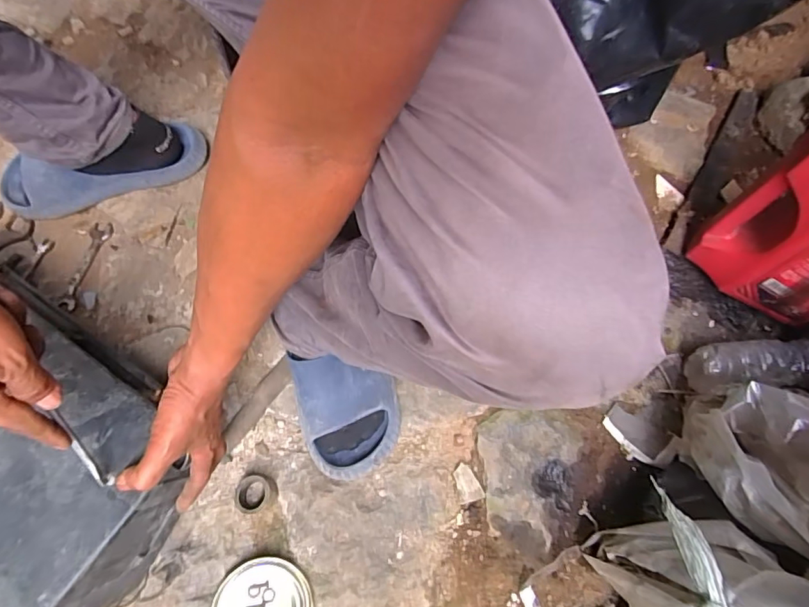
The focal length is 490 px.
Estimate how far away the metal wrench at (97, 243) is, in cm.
69.4
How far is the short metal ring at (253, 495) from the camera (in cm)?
57.2
